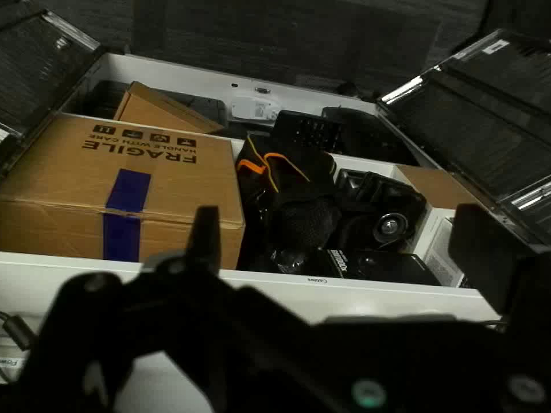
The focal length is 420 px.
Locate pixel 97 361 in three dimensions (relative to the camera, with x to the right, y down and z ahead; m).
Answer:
(-0.035, 0.031, 0.083)

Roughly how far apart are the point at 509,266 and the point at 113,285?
0.371ft

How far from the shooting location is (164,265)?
0.112 m

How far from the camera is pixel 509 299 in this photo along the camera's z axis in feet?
0.421

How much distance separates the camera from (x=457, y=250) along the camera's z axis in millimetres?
159

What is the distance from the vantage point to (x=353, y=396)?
0.221 feet

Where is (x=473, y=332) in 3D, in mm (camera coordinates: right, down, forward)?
(43, 28, 93)

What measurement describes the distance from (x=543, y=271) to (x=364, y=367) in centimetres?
6.9

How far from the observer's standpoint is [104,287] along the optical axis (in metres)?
0.101

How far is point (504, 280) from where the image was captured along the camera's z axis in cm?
13.0

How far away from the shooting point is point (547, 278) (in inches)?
4.27

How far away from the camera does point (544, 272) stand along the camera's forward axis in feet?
0.369
